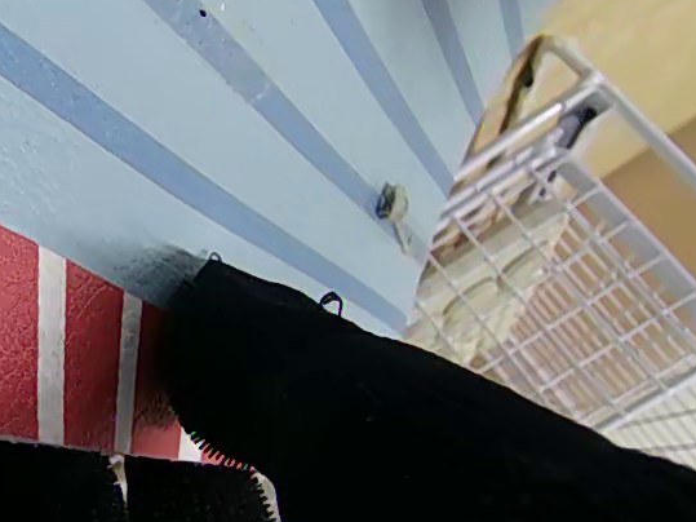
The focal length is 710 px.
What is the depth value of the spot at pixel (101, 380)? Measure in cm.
It's roughly 9.1 centimeters from the lens.
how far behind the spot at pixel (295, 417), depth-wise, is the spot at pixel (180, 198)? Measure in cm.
3.3 centimeters behind.
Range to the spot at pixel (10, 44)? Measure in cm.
Its depth is about 7.5 centimeters.
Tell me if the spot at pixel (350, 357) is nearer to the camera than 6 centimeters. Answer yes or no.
No
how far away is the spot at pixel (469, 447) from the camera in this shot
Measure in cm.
It's about 6.8 centimeters away.
